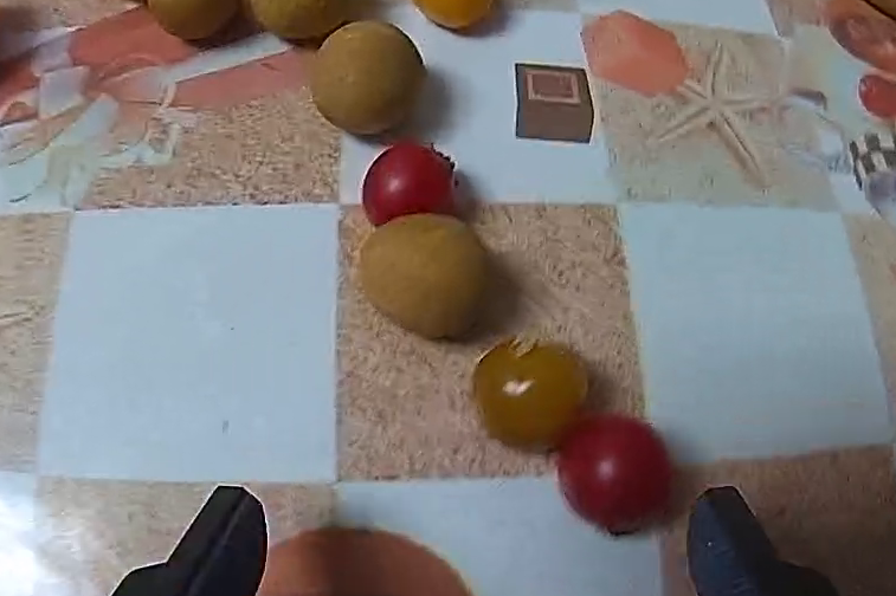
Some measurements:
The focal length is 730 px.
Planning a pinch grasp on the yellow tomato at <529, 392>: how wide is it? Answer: Roughly 2.3 cm
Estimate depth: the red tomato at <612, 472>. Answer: Roughly 13.0 cm
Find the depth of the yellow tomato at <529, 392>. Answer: Roughly 13.4 cm
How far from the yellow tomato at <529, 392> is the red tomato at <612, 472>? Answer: Roughly 2.1 cm
